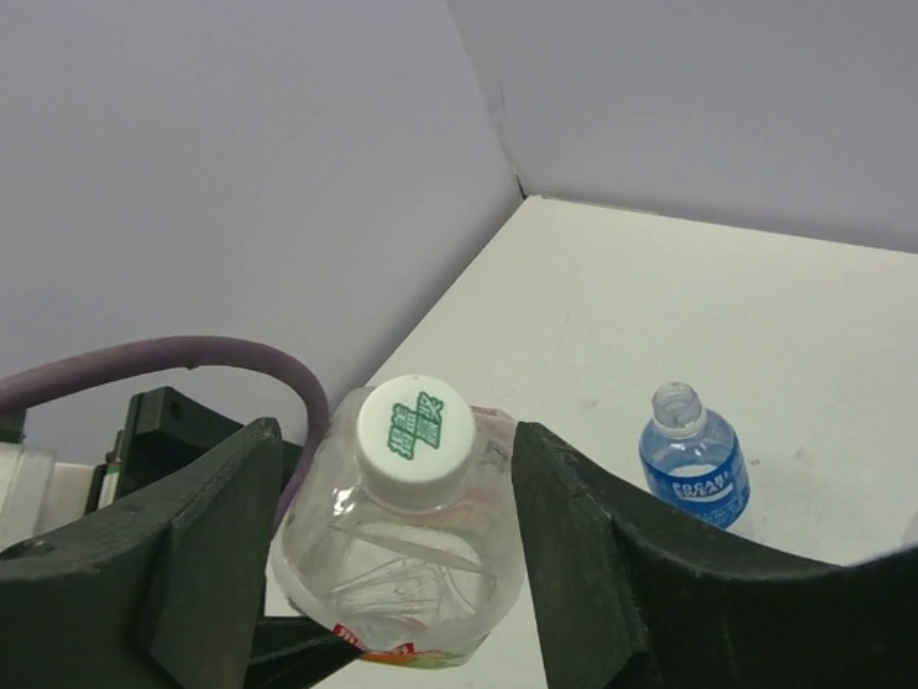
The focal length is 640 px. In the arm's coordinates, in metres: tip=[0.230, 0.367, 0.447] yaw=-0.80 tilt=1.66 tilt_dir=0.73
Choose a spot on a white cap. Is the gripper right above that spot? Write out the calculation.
White cap: at (414, 423)
Where the gripper would land: (401, 436)
Offset right in the picture ≈ 0.003 m
Offset up in the picture ≈ 0.004 m
Picture right, in the arm's axes = (cos(yaw), sin(yaw)) = (cos(-0.80), sin(-0.80)) = (0.697, -0.717)
Picture up, in the arm's axes = (-sin(yaw), cos(yaw)) = (0.717, 0.697)
Move = offset right × picture right + offset up × picture up = 0.003 × (0.697, -0.717) + 0.004 × (0.717, 0.697) = (0.005, 0.001) m
New position = tip + move = (0.230, 0.367) + (0.005, 0.001) = (0.235, 0.368) m
Length of the move = √(0.005² + 0.001²) = 0.005 m
Lined up (within 0.02 m)? 0.005 < 0.02, so yes
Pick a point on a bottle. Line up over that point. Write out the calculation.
Bottle: at (396, 556)
Where the gripper would land: (401, 436)
Offset right in the picture ≈ -0.020 m
Offset up in the picture ≈ -0.009 m
Picture right, in the arm's axes = (cos(yaw), sin(yaw)) = (cos(-0.80), sin(-0.80)) = (0.697, -0.717)
Picture up, in the arm's axes = (-sin(yaw), cos(yaw)) = (0.717, 0.697)
Move = offset right × picture right + offset up × picture up = -0.020 × (0.697, -0.717) + (-0.009) × (0.717, 0.697) = (-0.020, 0.008) m
New position = tip + move = (0.230, 0.367) + (-0.020, 0.008) = (0.210, 0.375) m
Length of the move = √((-0.020)² + 0.008²) = 0.022 m
Lined up before moving (within 0.02 m)? 0.022 ≥ 0.02, so no
